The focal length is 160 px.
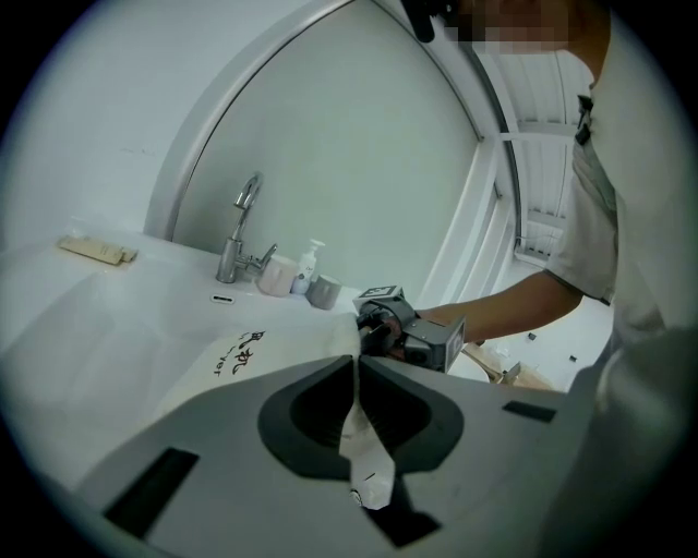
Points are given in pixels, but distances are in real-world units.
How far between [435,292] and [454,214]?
68.4 centimetres

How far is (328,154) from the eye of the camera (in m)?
0.567

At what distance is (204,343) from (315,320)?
0.979 ft

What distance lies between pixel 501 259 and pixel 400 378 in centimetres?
277.1

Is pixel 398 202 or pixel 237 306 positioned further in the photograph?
pixel 398 202

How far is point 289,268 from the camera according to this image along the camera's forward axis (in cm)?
40.2

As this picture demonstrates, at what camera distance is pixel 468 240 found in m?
1.160

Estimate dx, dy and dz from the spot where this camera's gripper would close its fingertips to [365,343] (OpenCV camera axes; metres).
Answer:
(0.007, 0.018, 0.060)

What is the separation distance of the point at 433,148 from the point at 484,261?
1698 mm

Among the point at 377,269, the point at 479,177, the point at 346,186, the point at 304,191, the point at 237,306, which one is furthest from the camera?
the point at 479,177

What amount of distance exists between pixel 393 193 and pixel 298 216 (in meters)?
0.516

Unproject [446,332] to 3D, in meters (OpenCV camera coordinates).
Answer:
(0.099, 0.058, 0.154)

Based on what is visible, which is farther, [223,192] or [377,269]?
[377,269]

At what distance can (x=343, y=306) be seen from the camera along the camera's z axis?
59.0 centimetres

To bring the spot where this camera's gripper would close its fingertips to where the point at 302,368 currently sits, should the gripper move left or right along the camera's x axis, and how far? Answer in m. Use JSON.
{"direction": "left", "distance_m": 0.036}

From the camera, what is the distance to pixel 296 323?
43.8cm

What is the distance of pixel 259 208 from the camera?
0.510 m

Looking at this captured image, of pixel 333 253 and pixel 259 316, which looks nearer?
pixel 259 316

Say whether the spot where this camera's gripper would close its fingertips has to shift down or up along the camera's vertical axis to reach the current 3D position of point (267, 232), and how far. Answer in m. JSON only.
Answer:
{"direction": "up", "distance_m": 0.219}

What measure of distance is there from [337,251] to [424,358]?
2.091 feet

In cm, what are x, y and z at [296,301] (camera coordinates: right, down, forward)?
(-15.5, 6.6, 44.1)

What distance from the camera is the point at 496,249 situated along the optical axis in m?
1.763

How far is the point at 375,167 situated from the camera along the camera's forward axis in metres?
0.696

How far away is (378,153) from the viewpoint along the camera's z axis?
678 millimetres

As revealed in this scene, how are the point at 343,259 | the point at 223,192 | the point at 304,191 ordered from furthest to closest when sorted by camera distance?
1. the point at 343,259
2. the point at 304,191
3. the point at 223,192

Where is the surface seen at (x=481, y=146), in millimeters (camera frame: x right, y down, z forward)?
(1286, -1306, 1112)

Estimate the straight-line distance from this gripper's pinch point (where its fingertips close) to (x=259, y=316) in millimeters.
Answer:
360
